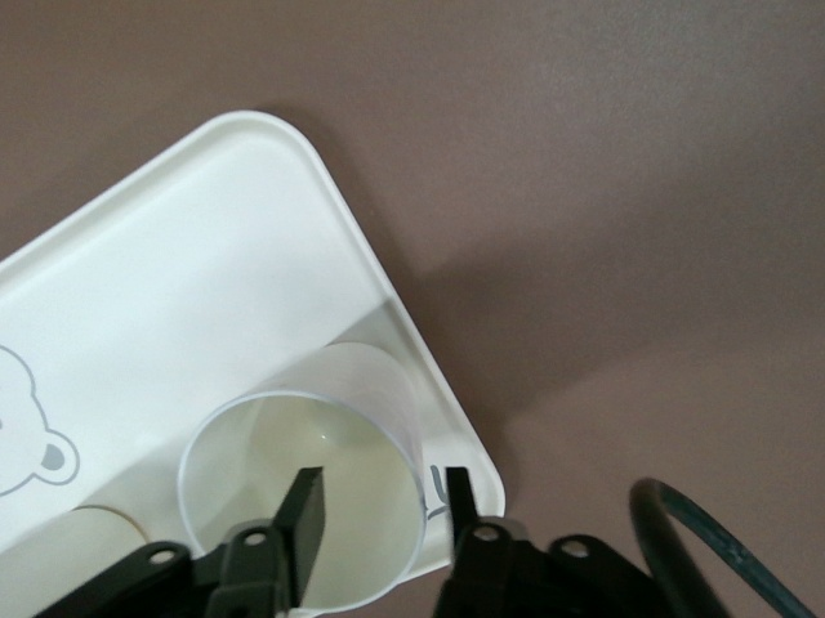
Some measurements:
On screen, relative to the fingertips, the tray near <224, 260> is higher.
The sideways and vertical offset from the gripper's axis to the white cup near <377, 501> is 3 millimeters to the left and 14 millimeters down.
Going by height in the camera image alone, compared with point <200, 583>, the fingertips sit higher.
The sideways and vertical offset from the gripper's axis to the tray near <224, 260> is 72 millimeters to the left and 75 millimeters up.
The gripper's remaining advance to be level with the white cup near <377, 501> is 21 millimeters.
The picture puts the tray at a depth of 218 millimeters.
